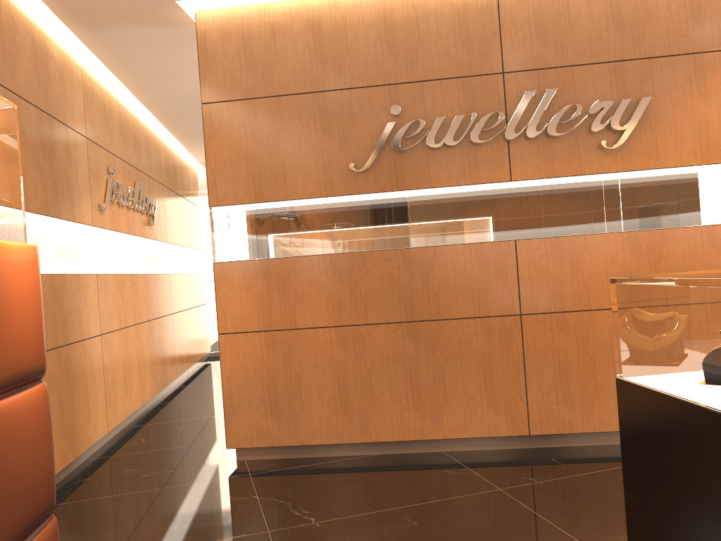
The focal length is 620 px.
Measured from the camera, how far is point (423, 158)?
14.3ft

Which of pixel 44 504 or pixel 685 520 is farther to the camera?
pixel 44 504

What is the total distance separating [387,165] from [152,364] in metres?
3.93

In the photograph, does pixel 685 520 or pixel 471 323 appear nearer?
pixel 685 520

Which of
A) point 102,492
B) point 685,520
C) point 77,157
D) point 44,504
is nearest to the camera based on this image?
point 685,520

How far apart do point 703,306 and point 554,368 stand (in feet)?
8.41

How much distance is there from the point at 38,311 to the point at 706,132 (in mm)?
4097

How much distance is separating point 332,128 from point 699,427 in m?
3.19

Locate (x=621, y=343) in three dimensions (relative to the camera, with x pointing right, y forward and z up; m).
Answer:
(0.95, 2.28, -0.27)

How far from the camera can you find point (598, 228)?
4238 mm

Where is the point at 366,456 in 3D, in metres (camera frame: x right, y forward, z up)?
(0.04, 4.41, -1.32)

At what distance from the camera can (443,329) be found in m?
4.34

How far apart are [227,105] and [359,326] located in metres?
1.85

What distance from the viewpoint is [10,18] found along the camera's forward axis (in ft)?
13.1

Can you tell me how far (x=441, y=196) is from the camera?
434 centimetres

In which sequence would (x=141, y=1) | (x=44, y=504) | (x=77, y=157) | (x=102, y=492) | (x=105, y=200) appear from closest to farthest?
(x=44, y=504) → (x=102, y=492) → (x=141, y=1) → (x=77, y=157) → (x=105, y=200)

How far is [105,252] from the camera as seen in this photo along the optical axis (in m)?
5.57

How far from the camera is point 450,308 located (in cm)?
433

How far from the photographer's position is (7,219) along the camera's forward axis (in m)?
2.11

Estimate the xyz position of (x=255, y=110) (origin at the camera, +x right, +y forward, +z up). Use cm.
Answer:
(-75, 446, 114)

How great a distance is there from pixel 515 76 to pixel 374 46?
1.00 meters

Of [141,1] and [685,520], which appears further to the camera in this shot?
[141,1]

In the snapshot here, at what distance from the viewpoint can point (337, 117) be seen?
4.41 m
